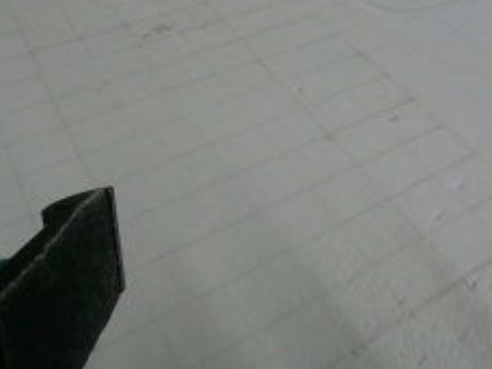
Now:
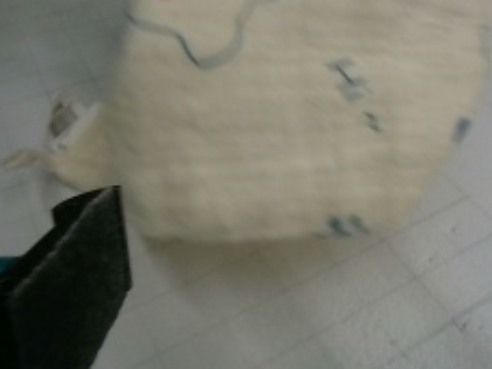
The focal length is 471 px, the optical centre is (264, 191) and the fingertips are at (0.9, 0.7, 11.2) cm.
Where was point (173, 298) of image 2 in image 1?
[170, 261]
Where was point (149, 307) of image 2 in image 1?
[146, 270]
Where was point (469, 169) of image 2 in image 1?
[477, 126]
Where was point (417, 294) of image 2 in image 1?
[425, 253]
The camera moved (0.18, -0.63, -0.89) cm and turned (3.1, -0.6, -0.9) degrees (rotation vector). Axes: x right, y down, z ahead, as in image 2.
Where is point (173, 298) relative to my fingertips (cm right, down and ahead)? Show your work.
Match in image 1: (170, 261)
Lens distortion: small
Without the rotation = (170, 261) rotated by (-3.1, 0.6, 0.9) degrees = (173, 286)
Parallax in y = 286 - 298 = -12 px
Pixels from centre = 286 - 191 = 95 px
Depth = (focal length × move down - pixels from centre × move ahead) / parallax = (471 × (-0.63) - 95 × (-0.89)) / (-12) = (-296.73 - (-84.55)) / (-12) = -212.18 / (-12) = 17.7 cm
Right of the camera = (x - centre x) × depth / focal length = (173 - 264) × 17.7 / 471 = -3.4 cm
Down from the camera = (y - centre y) × depth / focal length = (298 - 191) × 17.7 / 471 = 4.0 cm
Offset = (right, down, depth) - fingertips = (-3.4, 4.0, 17.7) - (0.9, 0.7, 11.2) = (-4.3, 3.3, 6.5) cm
Is that point where the fingertips would close? no
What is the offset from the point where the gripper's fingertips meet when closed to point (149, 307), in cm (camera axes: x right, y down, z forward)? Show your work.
Match in image 1: (146, 270)
Lens distortion: small
Without the rotation = (146, 270) rotated by (-3.1, 0.6, 0.9) degrees = (149, 294)
Parallax in y = 294 - 307 = -13 px
Pixels from centre = 294 - 191 = 103 px
Depth = (focal length × move down - pixels from centre × move ahead) / parallax = (471 × (-0.63) - 103 × (-0.89)) / (-13) = (-296.73 - (-91.67)) / (-13) = -205.06 / (-13) = 15.8 cm
Right of the camera = (x - centre x) × depth / focal length = (149 - 264) × 15.8 / 471 = -3.9 cm
Down from the camera = (y - centre y) × depth / focal length = (307 - 191) × 15.8 / 471 = 3.9 cm
Offset = (right, down, depth) - fingertips = (-3.9, 3.9, 15.8) - (0.9, 0.7, 11.2) = (-4.8, 3.2, 4.6) cm
Is that point where the fingertips would close? no
